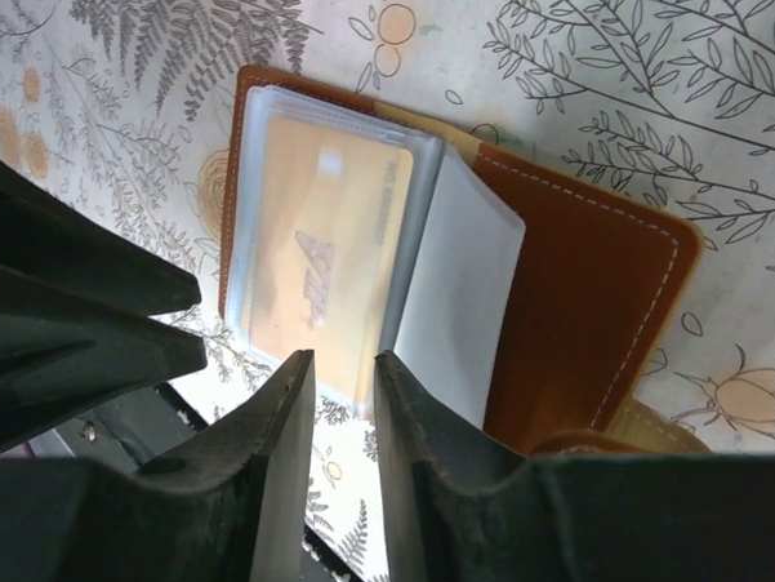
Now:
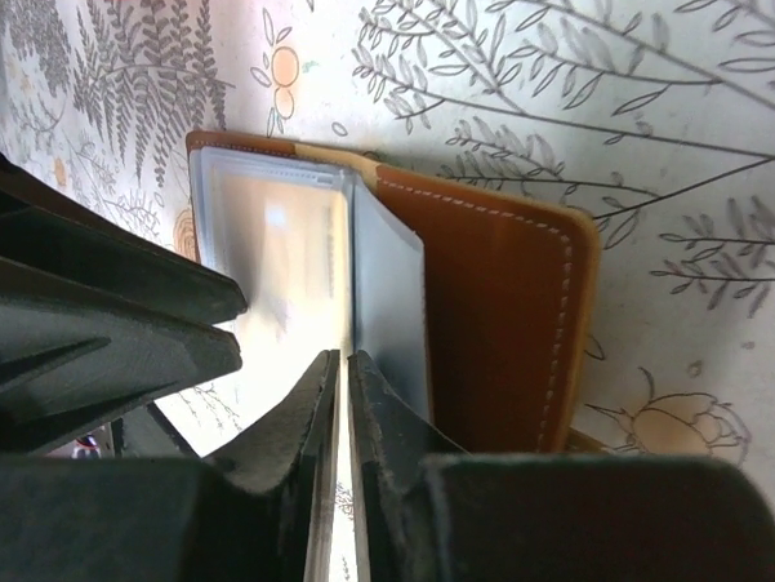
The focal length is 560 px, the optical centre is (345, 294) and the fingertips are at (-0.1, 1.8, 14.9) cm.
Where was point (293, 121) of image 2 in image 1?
[395, 81]
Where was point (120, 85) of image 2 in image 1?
[151, 4]
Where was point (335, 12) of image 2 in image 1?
out of view
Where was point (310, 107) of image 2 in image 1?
[420, 70]
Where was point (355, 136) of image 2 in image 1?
[471, 106]
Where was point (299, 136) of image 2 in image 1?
[400, 96]
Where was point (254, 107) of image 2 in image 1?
[345, 58]
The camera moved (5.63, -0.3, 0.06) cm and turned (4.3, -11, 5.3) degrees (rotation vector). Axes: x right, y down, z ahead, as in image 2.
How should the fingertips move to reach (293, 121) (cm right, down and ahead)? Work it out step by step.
In image 1: (395, 81)
Lens distortion: small
With the camera's turn undone = (395, 81) rotated by (-4.3, 11, -5.3) degrees = (485, 113)
Disparity in x = 485 - 293 = 192 px
Pixels from centre = 485 - 345 = 140 px
Depth = (focal length × move right - pixels from centre × move ahead) / disparity = (560 × 5.63 - 140 × 0.06) / 192 = (3152.8 - 8.4) / 192 = 3144.4 / 192 = 16.4 cm
Right of the camera = (x - centre x) × depth / focal length = (293 - 345) × 16.4 / 560 = -1.5 cm
Down from the camera = (y - centre y) × depth / focal length = (121 - 294) × 16.4 / 560 = -5.1 cm
Offset = (right, down, depth) - fingertips = (-1.5, -5.1, 16.4) - (-0.1, 1.8, 14.9) = (-1.4, -6.9, 1.5) cm
Between the fingers? no
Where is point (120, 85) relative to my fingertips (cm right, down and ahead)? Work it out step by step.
In image 1: (151, 4)
Lens distortion: small
With the camera's turn undone = (151, 4) rotated by (-4.3, 11, -5.3) degrees = (248, 80)
Disparity in x = 248 - 120 = 128 px
Pixels from centre = 248 - 345 = -97 px
Depth = (focal length × move right - pixels from centre × move ahead) / disparity = (560 × 5.63 - (-97) × 0.06) / 128 = (3152.8 - (-5.82)) / 128 = 3158.62 / 128 = 24.7 cm
Right of the camera = (x - centre x) × depth / focal length = (120 - 345) × 24.7 / 560 = -9.9 cm
Down from the camera = (y - centre y) × depth / focal length = (85 - 294) × 24.7 / 560 = -9.2 cm
Offset = (right, down, depth) - fingertips = (-9.9, -9.2, 24.7) - (-0.1, 1.8, 14.9) = (-9.8, -11.0, 9.8) cm
Between the fingers? no
